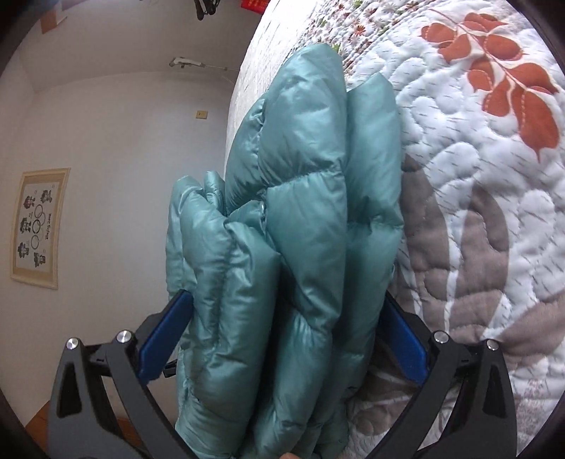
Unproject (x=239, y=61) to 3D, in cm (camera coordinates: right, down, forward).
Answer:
(-35.9, -138.5, 132.4)

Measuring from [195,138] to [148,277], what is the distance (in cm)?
103.7

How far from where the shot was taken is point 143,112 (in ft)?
4.078

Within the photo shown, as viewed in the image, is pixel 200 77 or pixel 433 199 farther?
pixel 200 77

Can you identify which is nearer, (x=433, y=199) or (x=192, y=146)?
(x=433, y=199)

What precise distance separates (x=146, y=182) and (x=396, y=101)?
1525 mm

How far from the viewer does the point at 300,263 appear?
0.075 metres

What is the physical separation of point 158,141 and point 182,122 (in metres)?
0.241

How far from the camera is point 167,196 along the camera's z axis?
1277mm

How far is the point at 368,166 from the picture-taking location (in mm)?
82

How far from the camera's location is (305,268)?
7.4 centimetres

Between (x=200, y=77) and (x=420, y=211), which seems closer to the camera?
(x=420, y=211)

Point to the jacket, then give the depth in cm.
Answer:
[299,229], 7.7 cm

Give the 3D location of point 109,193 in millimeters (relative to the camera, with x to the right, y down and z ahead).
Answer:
(-1184, -258, 1097)

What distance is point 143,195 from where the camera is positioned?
1.205 metres

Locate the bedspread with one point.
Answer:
(477, 212)

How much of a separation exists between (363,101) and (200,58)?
6.200 feet

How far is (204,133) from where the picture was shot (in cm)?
143.6

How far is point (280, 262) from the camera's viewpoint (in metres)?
0.085
